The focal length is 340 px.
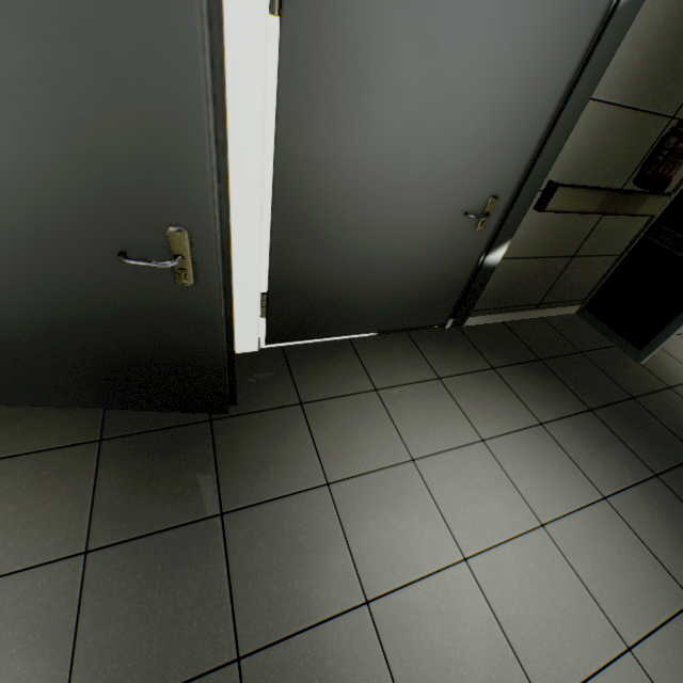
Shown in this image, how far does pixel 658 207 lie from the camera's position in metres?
2.67

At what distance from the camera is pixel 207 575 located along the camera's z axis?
1343 millimetres

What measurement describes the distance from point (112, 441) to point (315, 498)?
3.35ft

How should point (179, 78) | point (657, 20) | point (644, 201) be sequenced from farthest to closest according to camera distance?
point (644, 201) → point (657, 20) → point (179, 78)

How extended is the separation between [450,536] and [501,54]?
222 centimetres

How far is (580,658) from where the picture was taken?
4.49 feet

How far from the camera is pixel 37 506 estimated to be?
1.41 m

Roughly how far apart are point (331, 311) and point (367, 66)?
128 centimetres

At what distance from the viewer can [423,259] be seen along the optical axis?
7.32 feet

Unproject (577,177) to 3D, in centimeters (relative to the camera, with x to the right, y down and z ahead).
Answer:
(154, -106, 222)

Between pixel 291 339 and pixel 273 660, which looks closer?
pixel 273 660

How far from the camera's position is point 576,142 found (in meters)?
2.02

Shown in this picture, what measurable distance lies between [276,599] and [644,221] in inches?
145

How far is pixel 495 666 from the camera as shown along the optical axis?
130cm

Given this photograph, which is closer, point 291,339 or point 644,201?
point 291,339

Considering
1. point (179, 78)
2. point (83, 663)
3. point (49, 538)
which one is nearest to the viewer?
point (179, 78)

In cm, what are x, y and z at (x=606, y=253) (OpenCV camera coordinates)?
(228, -76, 294)

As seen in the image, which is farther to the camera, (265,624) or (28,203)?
(265,624)

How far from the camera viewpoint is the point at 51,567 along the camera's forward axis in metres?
1.28

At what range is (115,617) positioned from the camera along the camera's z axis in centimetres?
121

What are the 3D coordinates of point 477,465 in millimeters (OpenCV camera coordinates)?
(770, 704, 1934)

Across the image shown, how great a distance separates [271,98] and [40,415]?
1.83 meters

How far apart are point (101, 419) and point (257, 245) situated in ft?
3.87
